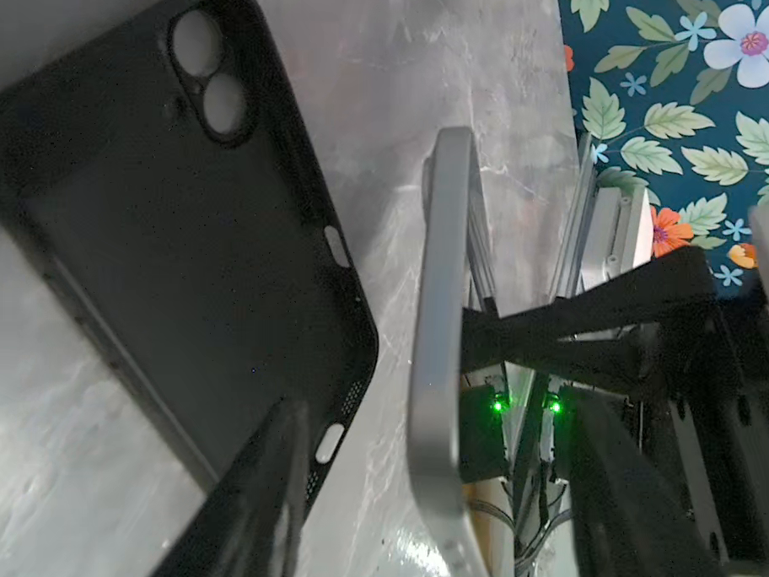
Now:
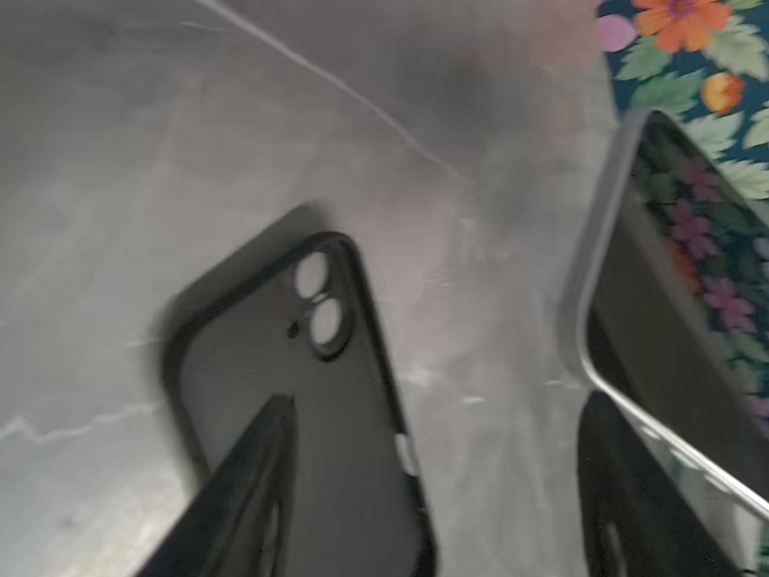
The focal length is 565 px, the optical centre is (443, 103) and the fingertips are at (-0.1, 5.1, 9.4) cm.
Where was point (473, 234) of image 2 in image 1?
[400, 10]
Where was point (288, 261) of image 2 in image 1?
[159, 19]
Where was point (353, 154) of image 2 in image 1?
out of view
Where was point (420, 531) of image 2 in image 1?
[351, 321]
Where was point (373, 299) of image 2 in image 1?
[284, 76]
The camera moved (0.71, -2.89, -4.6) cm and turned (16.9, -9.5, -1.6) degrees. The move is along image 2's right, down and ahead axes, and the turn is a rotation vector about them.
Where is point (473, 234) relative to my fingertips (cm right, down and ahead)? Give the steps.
Match in image 1: (400, 10)
Lens distortion: small, but non-square pixels can throw off triangulation
Depth by eye ≈ 30.0 cm
Right of the camera ≈ 1.6 cm
Down from the camera ≈ 6.5 cm
Offset = (right, down, depth) - fingertips = (1.6, 6.5, 30.0) - (-0.1, 5.1, 9.4) = (1.7, 1.4, 20.6) cm
Between the fingers? no
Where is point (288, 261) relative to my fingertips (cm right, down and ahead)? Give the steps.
Match in image 1: (159, 19)
Lens distortion: small, but non-square pixels can throw off triangulation
Depth by eye ≈ 18.8 cm
Right of the camera ≈ -5.1 cm
Down from the camera ≈ 4.9 cm
Offset = (right, down, depth) - fingertips = (-5.1, 4.9, 18.8) - (-0.1, 5.1, 9.4) = (-5.0, -0.2, 9.4) cm
Between the fingers? no
